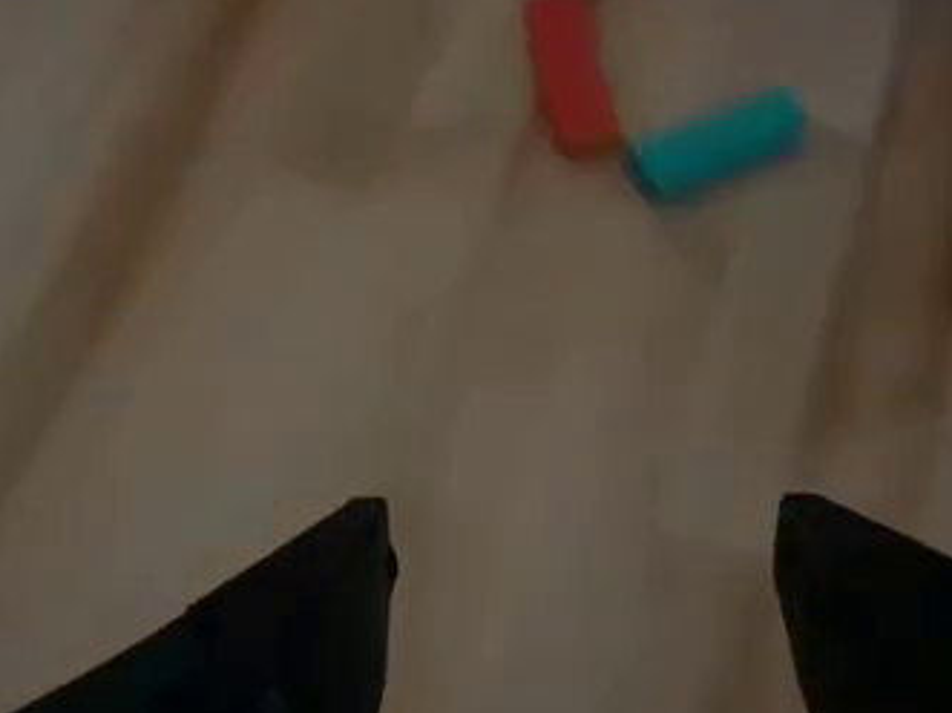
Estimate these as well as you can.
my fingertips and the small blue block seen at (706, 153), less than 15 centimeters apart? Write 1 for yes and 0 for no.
0

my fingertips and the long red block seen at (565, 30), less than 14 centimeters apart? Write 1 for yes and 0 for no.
0

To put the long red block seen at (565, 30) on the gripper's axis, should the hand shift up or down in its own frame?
up

